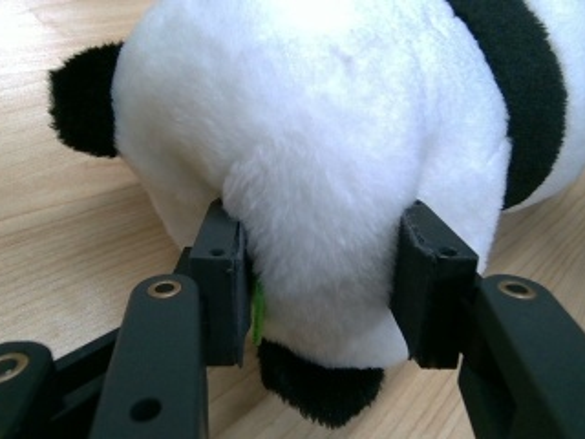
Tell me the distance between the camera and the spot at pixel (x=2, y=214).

0.139 m

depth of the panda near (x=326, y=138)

0.095 m

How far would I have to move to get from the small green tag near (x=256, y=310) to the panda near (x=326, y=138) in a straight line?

0.044 m

